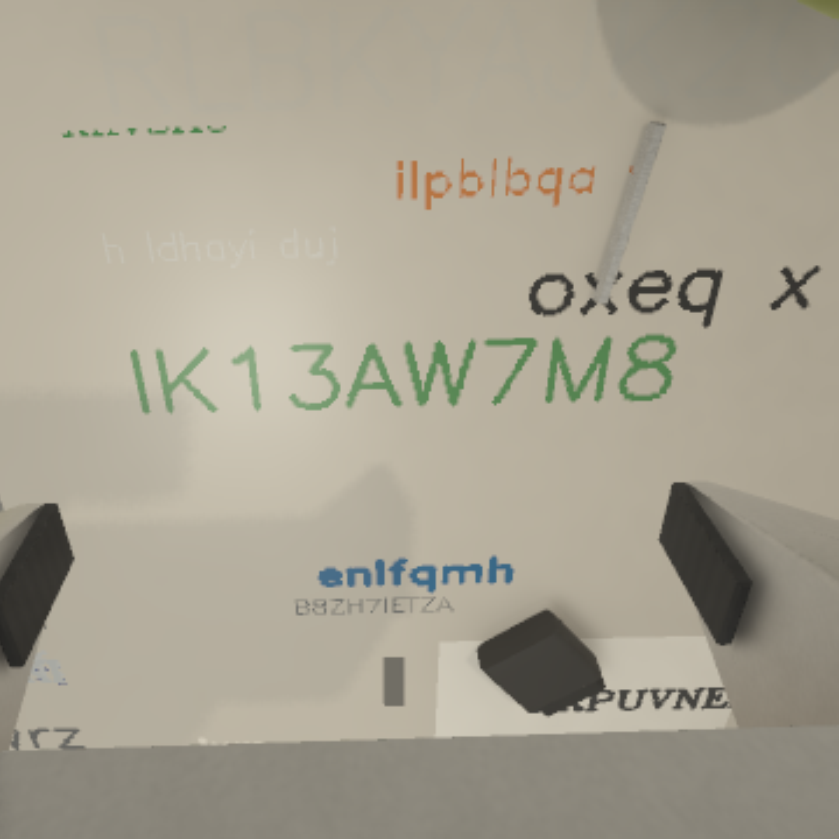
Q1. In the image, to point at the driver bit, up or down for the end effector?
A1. Up.

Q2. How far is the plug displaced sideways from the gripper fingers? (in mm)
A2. 65 millimeters to the right.

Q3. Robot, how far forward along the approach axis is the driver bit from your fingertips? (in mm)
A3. 100 millimeters.

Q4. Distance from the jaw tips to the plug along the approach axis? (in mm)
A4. 93 millimeters.

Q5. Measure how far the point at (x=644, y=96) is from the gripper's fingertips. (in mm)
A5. 130 millimeters.

